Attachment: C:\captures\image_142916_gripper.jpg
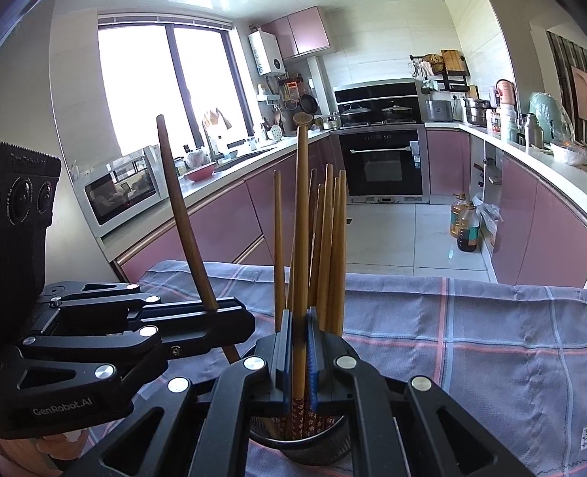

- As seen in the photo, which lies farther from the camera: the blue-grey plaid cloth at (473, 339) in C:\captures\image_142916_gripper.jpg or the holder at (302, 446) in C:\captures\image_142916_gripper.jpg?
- The blue-grey plaid cloth sits farther back.
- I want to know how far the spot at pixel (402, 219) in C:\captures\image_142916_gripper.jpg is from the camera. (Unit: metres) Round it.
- It's 1.9 m away.
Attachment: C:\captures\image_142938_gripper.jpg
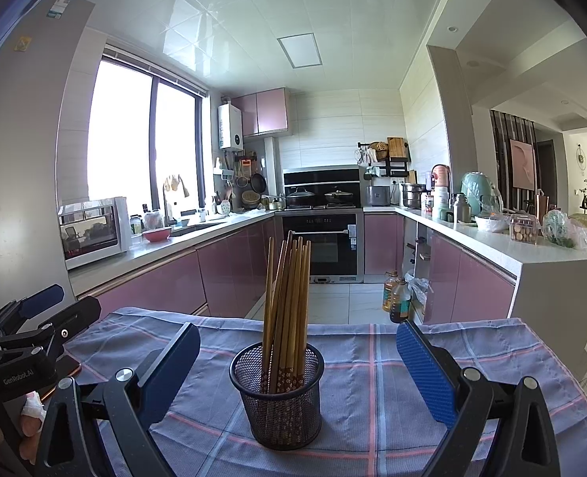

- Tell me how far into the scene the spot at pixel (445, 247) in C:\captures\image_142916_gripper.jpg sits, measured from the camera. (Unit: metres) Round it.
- The depth is 1.5 m.
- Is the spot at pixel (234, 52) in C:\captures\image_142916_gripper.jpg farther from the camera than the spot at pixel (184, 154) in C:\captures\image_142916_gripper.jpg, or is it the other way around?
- That would be the spot at pixel (234, 52) in C:\captures\image_142916_gripper.jpg.
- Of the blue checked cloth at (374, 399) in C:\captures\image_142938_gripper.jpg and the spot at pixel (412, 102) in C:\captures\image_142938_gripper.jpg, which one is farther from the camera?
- I think the spot at pixel (412, 102) in C:\captures\image_142938_gripper.jpg.
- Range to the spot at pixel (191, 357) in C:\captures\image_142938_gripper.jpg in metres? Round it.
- About 0.1 m.
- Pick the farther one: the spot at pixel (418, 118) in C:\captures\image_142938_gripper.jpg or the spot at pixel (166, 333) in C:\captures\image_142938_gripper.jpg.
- That's the spot at pixel (418, 118) in C:\captures\image_142938_gripper.jpg.
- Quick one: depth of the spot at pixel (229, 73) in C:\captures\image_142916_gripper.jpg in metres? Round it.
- About 1.9 m from the camera.
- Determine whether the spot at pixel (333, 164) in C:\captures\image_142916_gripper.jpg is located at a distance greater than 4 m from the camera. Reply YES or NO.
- NO
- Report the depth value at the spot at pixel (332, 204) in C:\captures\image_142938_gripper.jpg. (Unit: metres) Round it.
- Roughly 2.5 m from the viewpoint.
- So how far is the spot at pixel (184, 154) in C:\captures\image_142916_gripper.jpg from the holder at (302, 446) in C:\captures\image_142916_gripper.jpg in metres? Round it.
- About 1.6 m apart.
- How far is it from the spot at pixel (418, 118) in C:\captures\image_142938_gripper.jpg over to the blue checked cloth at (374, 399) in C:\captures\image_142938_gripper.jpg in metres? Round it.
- About 2.5 m apart.
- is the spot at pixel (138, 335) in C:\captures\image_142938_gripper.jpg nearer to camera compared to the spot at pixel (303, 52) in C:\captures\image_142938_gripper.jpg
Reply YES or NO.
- YES
